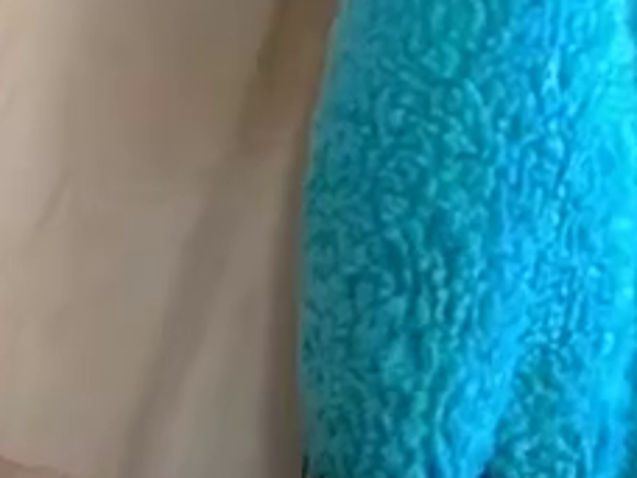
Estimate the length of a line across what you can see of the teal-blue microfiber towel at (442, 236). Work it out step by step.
Actual size ≈ 4.2 cm
Edges: (306, 232), (636, 243)
Size in the image = √((636 - 306)² + (243 - 232)²) = 330 px
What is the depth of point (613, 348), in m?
0.108
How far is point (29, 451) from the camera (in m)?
0.095
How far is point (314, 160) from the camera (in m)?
0.109
